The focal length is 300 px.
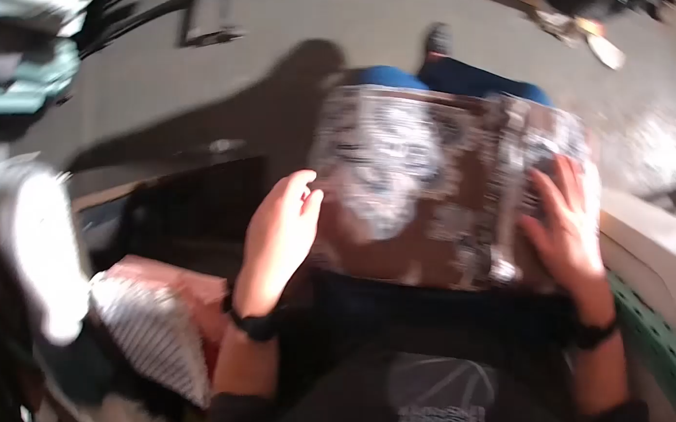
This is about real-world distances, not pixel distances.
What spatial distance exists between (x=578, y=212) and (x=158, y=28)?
5.681ft

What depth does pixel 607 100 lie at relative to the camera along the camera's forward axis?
0.838m

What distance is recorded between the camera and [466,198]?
1.159 ft

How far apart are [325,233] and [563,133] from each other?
1.146 feet

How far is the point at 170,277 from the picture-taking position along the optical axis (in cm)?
42.4

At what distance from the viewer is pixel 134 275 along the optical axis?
426 millimetres

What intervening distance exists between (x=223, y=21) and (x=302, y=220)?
1.150 m

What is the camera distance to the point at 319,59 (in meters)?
1.133

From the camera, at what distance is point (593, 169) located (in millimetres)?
305

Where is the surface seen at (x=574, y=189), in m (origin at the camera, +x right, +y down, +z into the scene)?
(0.290, -0.027, 0.284)

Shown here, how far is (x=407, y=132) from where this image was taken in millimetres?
370

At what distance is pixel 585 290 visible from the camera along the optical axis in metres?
0.243

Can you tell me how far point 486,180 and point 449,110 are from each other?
0.358 feet

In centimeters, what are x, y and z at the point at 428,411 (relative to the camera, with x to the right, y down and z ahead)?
(8.7, 20.3, 24.1)

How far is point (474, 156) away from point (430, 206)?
8.9 cm

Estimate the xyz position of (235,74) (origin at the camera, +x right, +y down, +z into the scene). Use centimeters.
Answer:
(-44.8, -57.6, 112.5)

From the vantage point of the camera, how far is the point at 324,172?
0.403m
